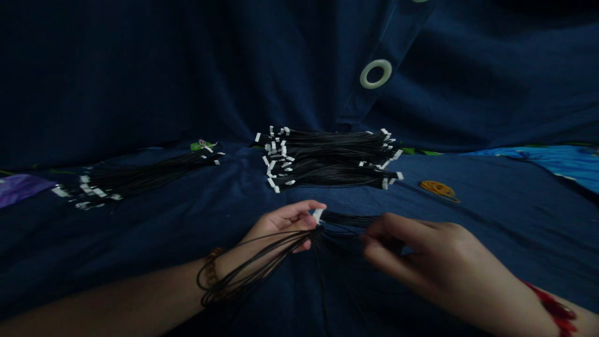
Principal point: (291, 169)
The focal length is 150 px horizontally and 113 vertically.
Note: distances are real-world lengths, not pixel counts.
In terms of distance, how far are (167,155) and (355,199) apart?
53.7 cm

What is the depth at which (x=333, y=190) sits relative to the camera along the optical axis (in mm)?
339

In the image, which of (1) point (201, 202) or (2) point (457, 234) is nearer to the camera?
(2) point (457, 234)

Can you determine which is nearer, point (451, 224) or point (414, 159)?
point (451, 224)

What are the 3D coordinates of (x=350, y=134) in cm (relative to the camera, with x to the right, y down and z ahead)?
(15.6, -12.3, 39.1)

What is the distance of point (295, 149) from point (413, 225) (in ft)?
0.94

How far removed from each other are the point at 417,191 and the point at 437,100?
0.36 meters

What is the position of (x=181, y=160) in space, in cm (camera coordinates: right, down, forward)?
(-31.3, -3.6, 42.3)

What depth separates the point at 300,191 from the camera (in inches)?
13.17

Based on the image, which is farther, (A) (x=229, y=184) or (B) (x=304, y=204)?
(A) (x=229, y=184)

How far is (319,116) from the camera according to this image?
43.8 centimetres

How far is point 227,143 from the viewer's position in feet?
1.69

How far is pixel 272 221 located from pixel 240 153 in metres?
0.37

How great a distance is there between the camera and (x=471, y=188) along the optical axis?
35.1cm

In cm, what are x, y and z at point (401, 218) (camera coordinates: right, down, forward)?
(9.5, 5.6, 12.9)

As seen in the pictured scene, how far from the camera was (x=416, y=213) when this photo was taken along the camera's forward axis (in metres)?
0.28

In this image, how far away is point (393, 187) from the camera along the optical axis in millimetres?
357

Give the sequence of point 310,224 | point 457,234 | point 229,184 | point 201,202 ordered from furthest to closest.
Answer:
point 229,184, point 201,202, point 310,224, point 457,234

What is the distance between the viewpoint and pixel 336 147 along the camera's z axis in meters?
0.36

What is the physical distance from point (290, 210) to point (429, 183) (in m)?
0.39

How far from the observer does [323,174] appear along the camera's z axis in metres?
0.36

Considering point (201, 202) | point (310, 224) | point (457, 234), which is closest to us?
point (457, 234)

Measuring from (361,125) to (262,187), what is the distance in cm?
39.9
